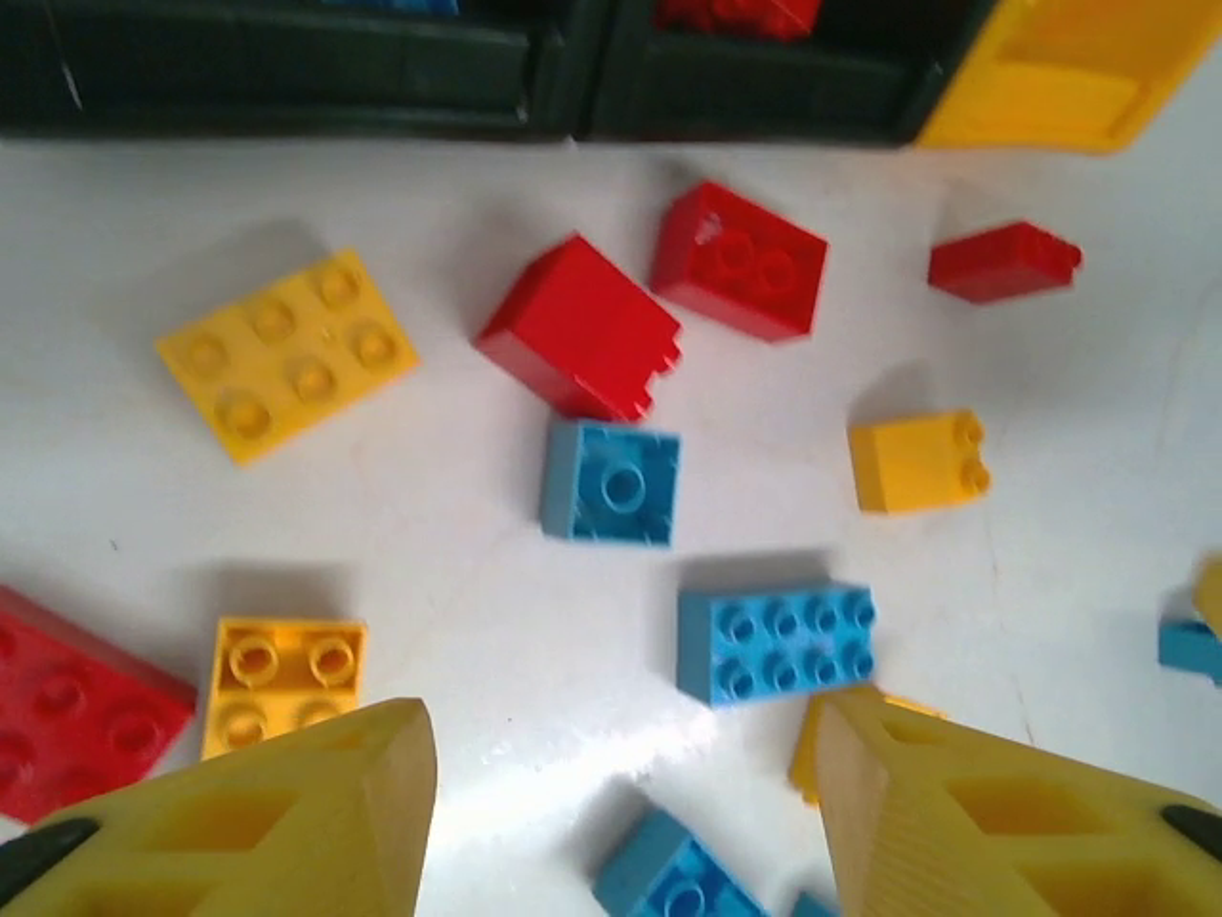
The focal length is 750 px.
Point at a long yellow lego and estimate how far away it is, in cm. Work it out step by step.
Location: (281, 358)
Edge pixels: (196, 405), (382, 300)
Apparent span = sqrt((382 - 196)^2 + (405 - 300)^2) = 214 px
True span: about 4.7 cm
Depth = focal length * true span / apparent span = 750 * 4.7 / 214 = 16.5 cm
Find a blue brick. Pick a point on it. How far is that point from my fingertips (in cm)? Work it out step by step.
Where the fingertips would meet: at (624, 737), depth: about 9.4 cm
Blue brick: at (757, 644), depth: about 22.6 cm
Ahead = object depth - fingertip depth = 22.6 - 9.4 = 13.2 cm
Right of the fingertips: about 4.2 cm
Down from the fingertips: about 2.1 cm
Total distance = sqrt(ahead^2 + right^2 + down^2) = sqrt(13.2^2 + 4.2^2 + 2.1^2) = 14.0 cm
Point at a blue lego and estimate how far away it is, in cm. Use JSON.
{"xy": [659, 874], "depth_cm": 20.5}
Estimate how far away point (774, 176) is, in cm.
25.3
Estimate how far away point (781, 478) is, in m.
0.254
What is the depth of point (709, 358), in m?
0.241
